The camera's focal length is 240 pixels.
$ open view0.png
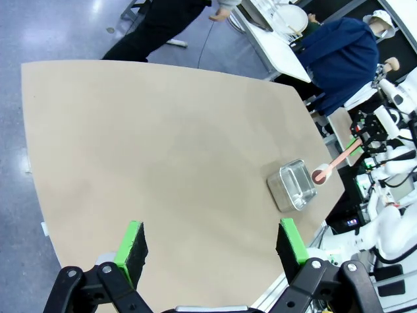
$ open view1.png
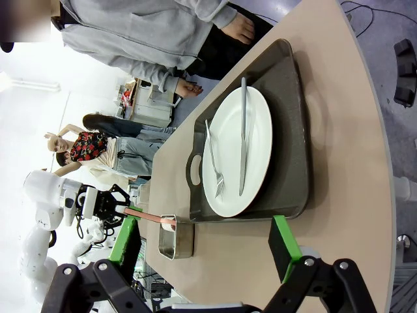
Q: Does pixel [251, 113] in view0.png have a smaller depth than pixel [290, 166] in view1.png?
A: No
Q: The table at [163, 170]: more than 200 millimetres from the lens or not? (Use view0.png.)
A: Yes
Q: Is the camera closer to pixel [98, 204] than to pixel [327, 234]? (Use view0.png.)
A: Yes
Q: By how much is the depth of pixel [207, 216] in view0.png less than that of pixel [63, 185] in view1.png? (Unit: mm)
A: 84 millimetres
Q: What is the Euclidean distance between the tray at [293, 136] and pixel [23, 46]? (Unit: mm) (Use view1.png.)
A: 5574 millimetres
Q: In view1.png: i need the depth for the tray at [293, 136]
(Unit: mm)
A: 336 millimetres
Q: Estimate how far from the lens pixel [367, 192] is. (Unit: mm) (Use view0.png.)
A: 1804 millimetres
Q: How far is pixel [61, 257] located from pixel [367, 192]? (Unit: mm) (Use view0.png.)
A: 2252 millimetres
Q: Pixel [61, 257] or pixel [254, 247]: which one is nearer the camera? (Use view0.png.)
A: Pixel [61, 257]
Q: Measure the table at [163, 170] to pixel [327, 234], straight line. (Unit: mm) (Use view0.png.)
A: 956 millimetres
